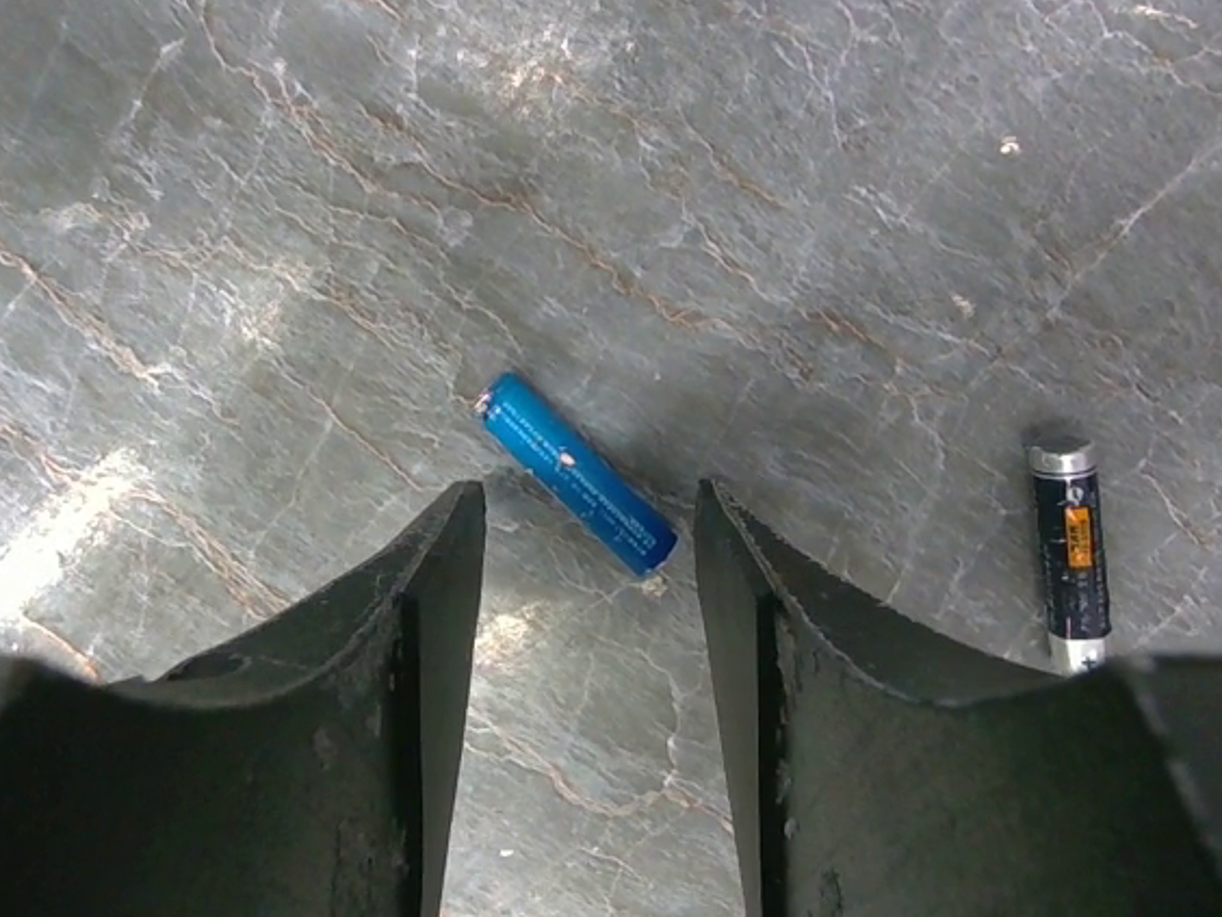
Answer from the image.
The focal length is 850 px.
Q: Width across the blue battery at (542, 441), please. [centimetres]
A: 1.0 centimetres
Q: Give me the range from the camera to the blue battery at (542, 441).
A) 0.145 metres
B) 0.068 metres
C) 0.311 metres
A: A
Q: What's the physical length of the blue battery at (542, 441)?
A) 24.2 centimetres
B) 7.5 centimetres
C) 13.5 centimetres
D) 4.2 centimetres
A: D
